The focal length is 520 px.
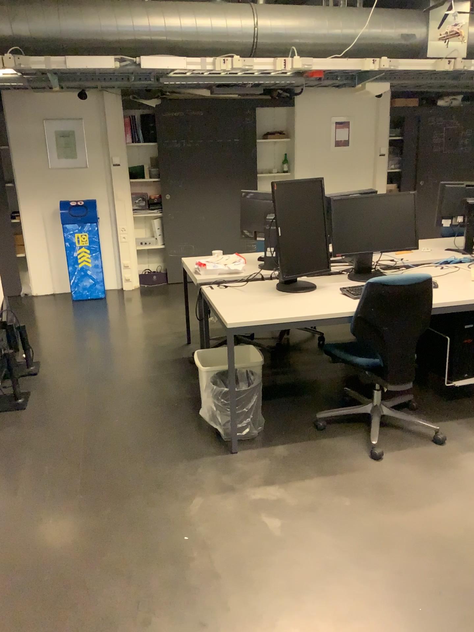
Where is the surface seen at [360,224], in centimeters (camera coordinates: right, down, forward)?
(77, -52, 323)

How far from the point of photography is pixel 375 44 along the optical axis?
14.1 ft

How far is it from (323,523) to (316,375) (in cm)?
157

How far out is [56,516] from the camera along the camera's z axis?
2.32 metres

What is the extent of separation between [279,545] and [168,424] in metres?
1.17

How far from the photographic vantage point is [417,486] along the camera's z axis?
2.44 metres

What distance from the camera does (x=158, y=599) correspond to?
1.86 metres

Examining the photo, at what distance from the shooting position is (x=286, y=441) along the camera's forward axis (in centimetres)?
288

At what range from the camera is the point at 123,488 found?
2.50 meters

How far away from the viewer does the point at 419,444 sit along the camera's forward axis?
279 centimetres

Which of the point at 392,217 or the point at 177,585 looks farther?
the point at 392,217

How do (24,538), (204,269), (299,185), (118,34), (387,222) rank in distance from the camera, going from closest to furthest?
(24,538)
(299,185)
(387,222)
(204,269)
(118,34)

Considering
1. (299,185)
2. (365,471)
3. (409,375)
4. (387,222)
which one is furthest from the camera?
(387,222)

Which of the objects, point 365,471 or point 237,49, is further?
point 237,49

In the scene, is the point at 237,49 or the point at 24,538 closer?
the point at 24,538

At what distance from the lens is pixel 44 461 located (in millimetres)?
2744

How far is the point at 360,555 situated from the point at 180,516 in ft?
2.54

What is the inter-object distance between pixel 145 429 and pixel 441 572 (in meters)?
1.71

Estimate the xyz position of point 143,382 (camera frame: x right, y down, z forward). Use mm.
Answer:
(-647, 513, 3660)

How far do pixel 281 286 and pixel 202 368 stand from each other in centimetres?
67

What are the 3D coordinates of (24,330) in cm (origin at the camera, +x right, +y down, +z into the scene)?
(-175, 18, 436)

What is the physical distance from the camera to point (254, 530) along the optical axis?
2.19 metres

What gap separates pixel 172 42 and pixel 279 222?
2172 millimetres
